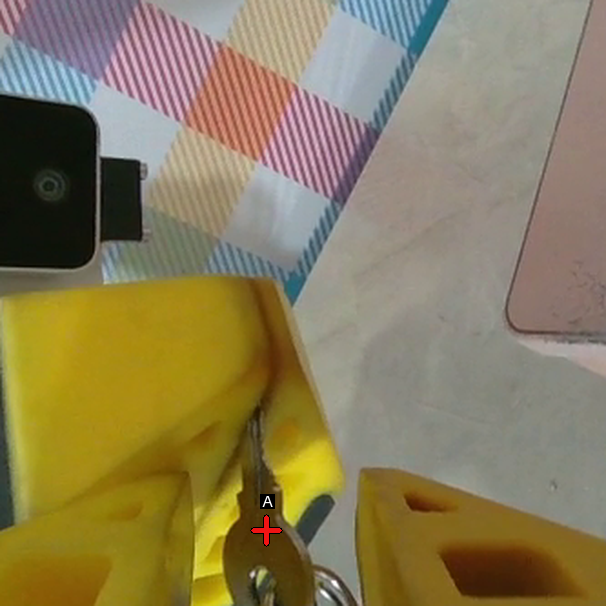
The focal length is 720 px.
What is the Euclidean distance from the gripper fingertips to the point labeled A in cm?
Close to 0.5 centimeters.
